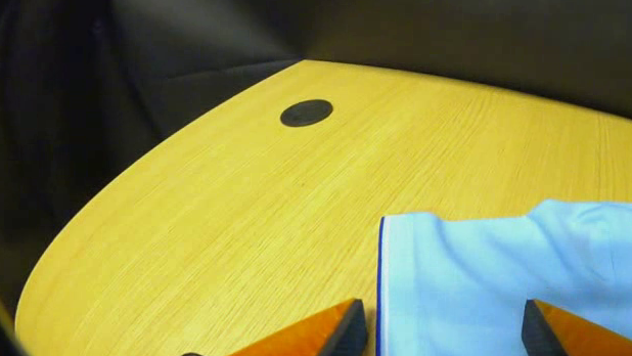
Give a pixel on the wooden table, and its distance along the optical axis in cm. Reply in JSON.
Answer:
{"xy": [221, 230], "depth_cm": 21.5}

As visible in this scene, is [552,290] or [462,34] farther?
[462,34]

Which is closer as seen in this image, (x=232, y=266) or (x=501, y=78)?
(x=232, y=266)

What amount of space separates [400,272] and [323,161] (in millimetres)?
121

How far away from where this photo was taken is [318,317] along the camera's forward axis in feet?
0.43

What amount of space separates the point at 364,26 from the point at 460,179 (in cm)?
23.6

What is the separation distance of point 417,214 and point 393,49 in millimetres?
236

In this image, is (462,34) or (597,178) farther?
(462,34)

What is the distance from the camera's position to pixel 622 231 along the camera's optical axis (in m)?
0.12

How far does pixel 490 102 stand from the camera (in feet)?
0.86

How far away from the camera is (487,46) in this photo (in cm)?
25.3

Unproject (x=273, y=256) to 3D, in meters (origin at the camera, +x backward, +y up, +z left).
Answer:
(-0.187, -0.050, 0.027)

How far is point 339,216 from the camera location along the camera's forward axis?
0.20 metres

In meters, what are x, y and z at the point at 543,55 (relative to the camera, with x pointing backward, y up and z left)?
(-0.221, 0.130, -0.193)

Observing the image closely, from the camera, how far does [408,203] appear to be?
0.19m

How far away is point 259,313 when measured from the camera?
159 millimetres

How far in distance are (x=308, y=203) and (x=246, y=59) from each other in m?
0.34

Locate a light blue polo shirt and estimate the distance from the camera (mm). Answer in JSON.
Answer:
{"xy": [610, 292], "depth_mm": 102}

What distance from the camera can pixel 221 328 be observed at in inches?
6.15
